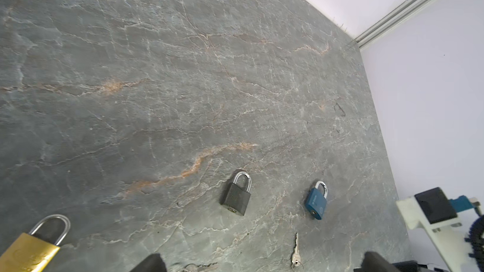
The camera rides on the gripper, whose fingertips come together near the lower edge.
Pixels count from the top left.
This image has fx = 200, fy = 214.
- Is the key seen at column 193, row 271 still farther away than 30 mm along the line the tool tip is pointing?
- yes
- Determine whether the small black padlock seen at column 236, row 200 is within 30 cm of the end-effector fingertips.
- yes
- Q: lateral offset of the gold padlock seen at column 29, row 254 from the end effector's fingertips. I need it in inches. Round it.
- Best guess: 6 in to the left.
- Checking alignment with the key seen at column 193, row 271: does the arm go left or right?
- Left, judging by the image.
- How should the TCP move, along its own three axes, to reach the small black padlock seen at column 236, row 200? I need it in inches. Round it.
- It's 1 in to the left, 3 in down and 5 in forward in the gripper's frame.
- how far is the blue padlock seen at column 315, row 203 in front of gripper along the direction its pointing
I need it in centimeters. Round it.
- 20 cm in the pointing direction.
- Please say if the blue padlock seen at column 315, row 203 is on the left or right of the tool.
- It's right for the blue padlock seen at column 315, row 203.
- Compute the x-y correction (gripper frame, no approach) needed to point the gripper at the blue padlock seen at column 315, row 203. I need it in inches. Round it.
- The alignment correction needed for the blue padlock seen at column 315, row 203 in the gripper's own frame is 4 in to the right and 5 in down.
